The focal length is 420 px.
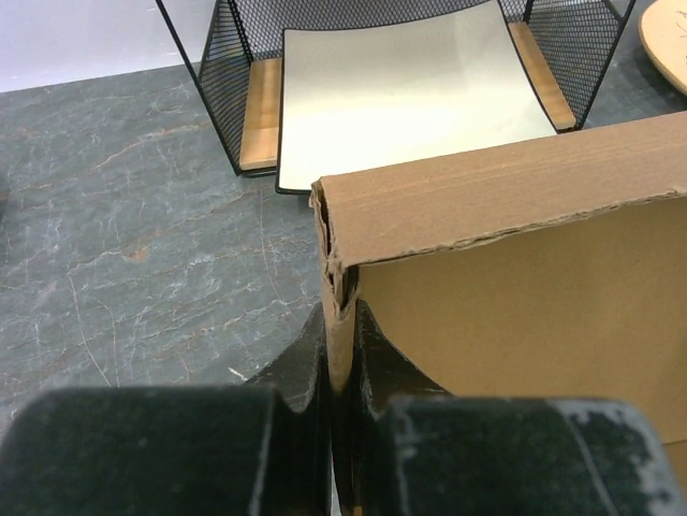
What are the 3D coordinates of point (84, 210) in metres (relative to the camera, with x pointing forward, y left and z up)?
(0.379, 0.241, 0.045)

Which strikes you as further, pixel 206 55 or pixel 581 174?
pixel 206 55

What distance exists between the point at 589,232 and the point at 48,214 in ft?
1.41

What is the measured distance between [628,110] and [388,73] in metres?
0.21

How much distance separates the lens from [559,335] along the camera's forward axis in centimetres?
17.5

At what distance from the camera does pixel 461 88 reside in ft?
1.18

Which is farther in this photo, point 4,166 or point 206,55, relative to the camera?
point 4,166

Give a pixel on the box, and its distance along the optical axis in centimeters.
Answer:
(515, 280), 16.5 centimeters

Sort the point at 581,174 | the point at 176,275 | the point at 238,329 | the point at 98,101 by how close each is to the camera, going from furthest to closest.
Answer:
1. the point at 98,101
2. the point at 176,275
3. the point at 238,329
4. the point at 581,174

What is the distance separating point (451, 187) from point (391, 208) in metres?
0.02

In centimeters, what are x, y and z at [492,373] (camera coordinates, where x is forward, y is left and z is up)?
(17.6, -6.0, -4.8)

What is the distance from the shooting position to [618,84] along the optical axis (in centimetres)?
38.1

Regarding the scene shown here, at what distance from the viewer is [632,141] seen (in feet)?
0.39

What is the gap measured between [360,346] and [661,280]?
14.6 cm

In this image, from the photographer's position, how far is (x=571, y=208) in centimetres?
9.5

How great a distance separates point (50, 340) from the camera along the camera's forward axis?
310 millimetres

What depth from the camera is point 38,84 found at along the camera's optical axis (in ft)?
1.65

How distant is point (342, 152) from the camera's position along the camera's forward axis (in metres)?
0.33
